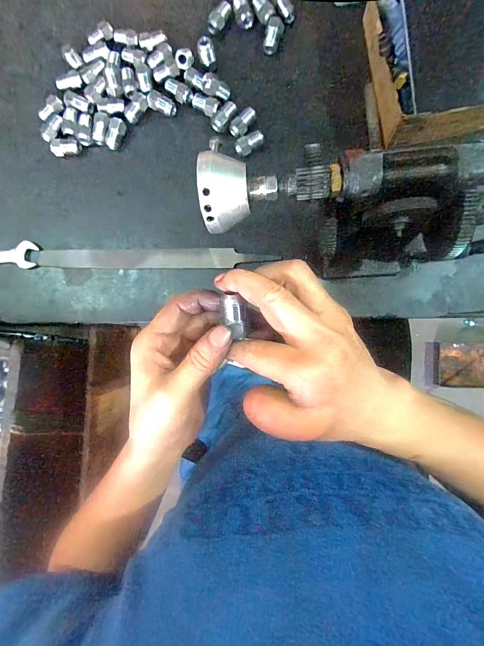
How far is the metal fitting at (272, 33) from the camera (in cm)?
38.2
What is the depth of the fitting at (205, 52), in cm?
38.4
